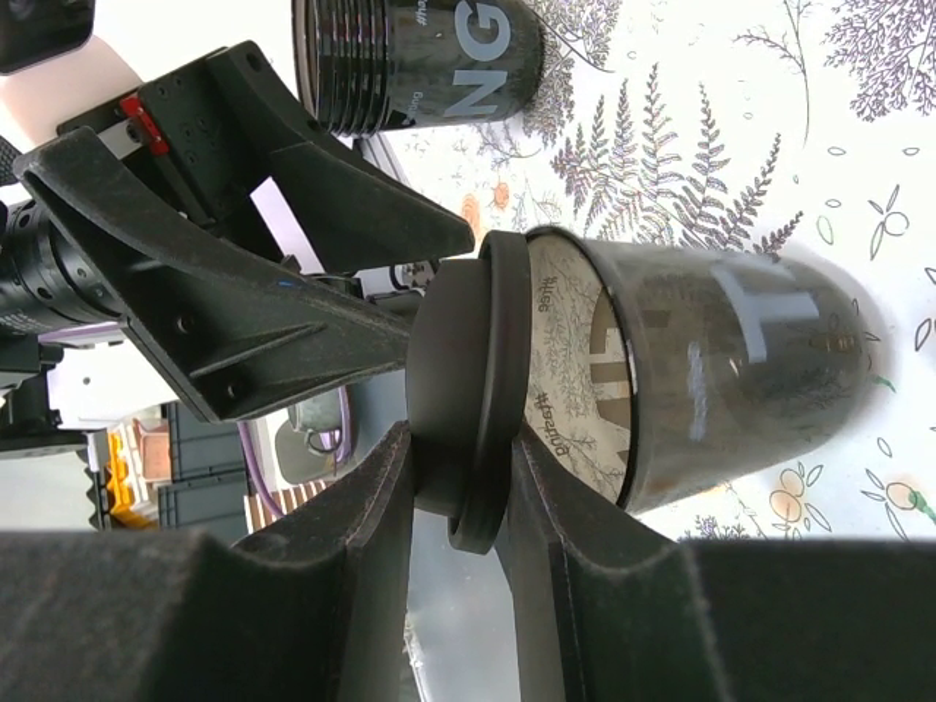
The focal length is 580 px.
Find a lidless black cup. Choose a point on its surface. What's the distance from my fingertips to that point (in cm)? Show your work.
Where the fingertips would meet: at (463, 431), depth ≈ 14.9 cm
Lidless black cup: at (382, 65), depth ≈ 27.0 cm
Forward = object depth - fingertip depth = 27.0 - 14.9 = 12.1 cm
Right of the fingertips ≈ -3.9 cm
Down from the fingertips ≈ -15.8 cm
Straight-line distance = √(forward² + right² + down²) = √(12.1² + (-3.9)² + (-15.8)²) = 20.3 cm
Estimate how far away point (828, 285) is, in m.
0.178
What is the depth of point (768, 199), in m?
0.199
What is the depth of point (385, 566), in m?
0.081
